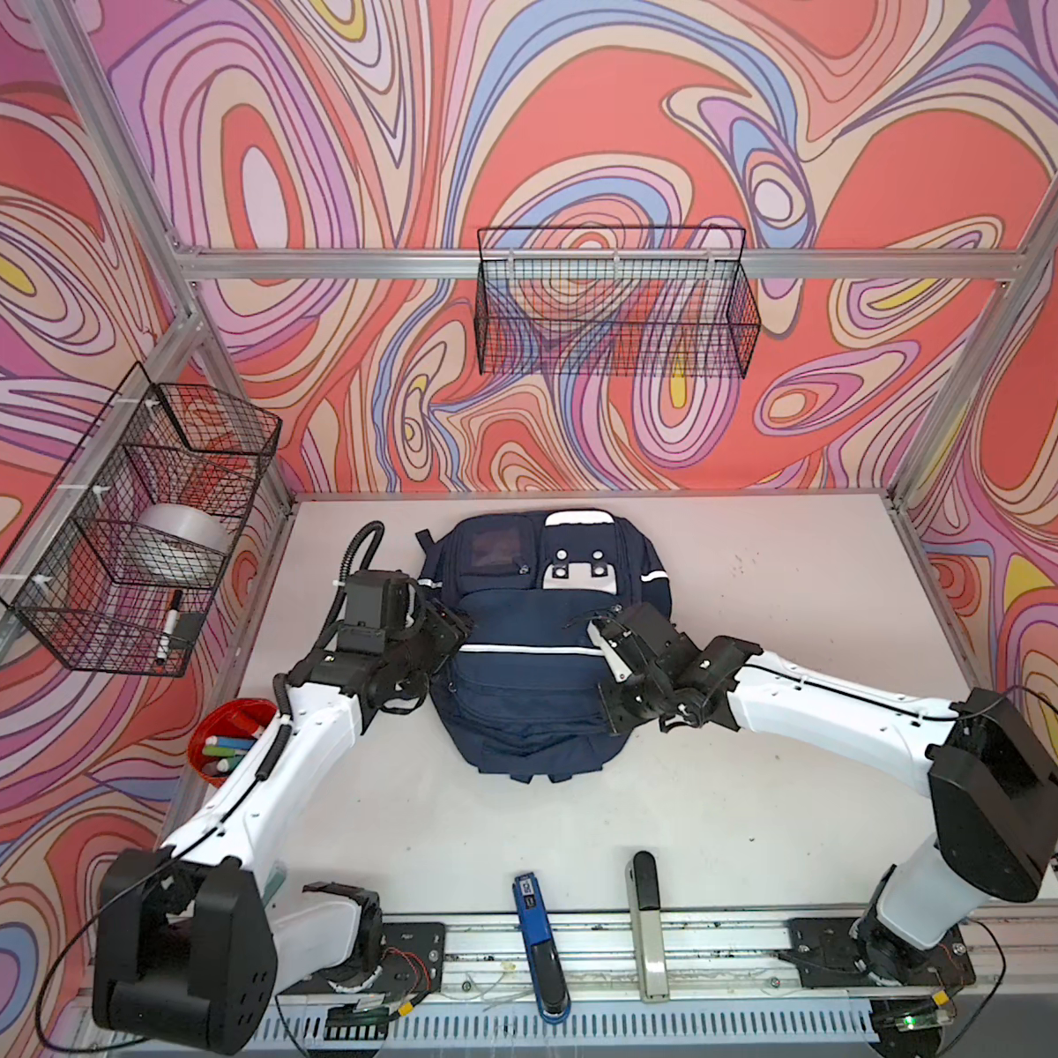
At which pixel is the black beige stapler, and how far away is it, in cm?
(643, 868), 76.2 cm
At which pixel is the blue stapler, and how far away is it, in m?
(534, 925), 0.740 m
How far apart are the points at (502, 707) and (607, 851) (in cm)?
22.7
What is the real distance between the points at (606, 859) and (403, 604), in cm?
42.6
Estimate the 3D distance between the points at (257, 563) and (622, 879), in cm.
83.2
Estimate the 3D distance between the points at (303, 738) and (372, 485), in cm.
81.2
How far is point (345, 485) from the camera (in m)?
1.26
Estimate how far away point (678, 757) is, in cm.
90.6
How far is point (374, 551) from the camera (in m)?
0.74
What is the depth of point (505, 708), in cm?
86.8
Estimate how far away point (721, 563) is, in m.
1.13
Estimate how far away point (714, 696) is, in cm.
60.3
